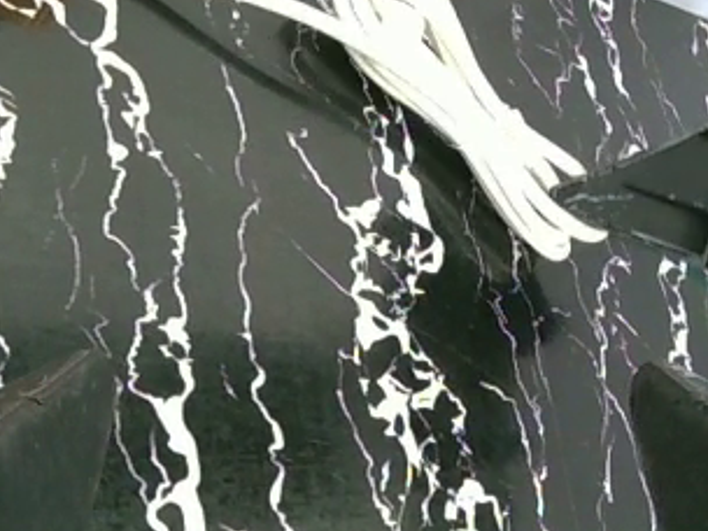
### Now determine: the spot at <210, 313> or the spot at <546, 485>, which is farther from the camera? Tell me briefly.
Probably the spot at <546, 485>.

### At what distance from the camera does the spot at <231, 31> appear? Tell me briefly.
Somewhere near 38.6 cm.

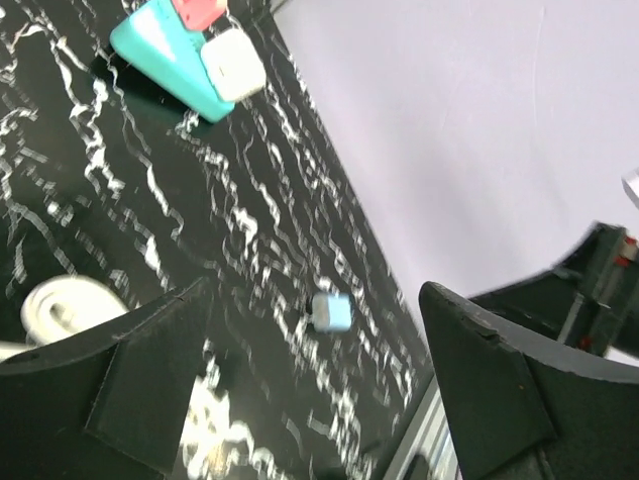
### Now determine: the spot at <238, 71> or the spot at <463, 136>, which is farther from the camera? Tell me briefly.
Probably the spot at <463, 136>.

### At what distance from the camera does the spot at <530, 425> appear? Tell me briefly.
Somewhere near 7.4 cm.

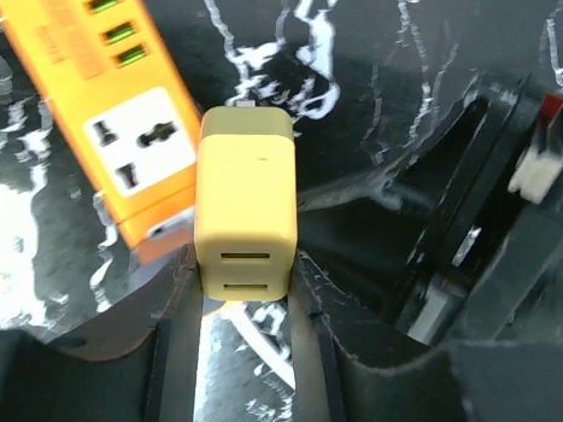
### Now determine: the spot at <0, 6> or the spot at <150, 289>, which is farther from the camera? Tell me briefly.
Probably the spot at <0, 6>.

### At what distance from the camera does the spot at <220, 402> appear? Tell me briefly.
Somewhere near 24.9 cm.

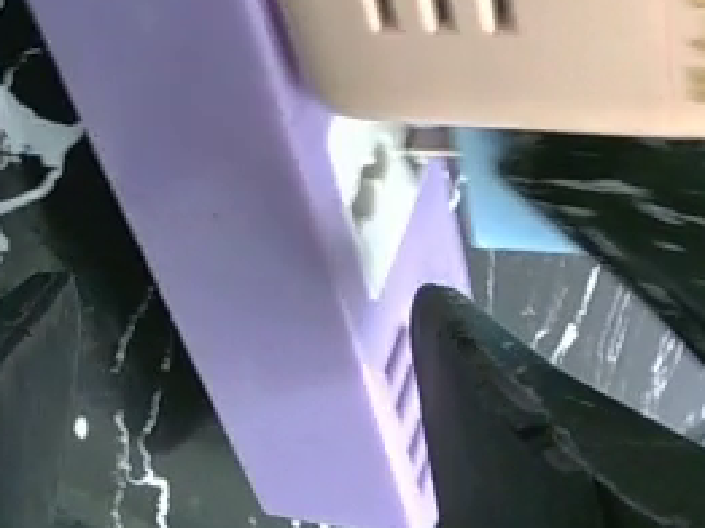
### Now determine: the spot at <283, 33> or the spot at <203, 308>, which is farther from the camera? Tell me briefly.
Probably the spot at <203, 308>.

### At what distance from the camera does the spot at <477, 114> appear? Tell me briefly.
Somewhere near 11.8 cm.

